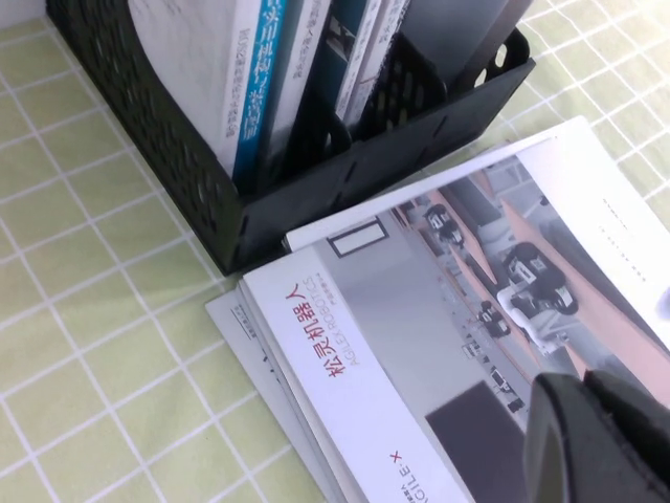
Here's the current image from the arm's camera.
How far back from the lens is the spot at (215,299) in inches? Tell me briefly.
It's about 17.3 inches away.
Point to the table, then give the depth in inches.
(84,346), 16.1 inches
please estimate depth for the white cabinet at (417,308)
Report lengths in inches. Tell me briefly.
I'd need a view that shows the white cabinet, and this one doesn't.
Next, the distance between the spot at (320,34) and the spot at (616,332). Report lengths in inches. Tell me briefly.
12.3 inches
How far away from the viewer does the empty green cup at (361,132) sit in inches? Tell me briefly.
There isn't an empty green cup in this view.
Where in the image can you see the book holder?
(158,158)
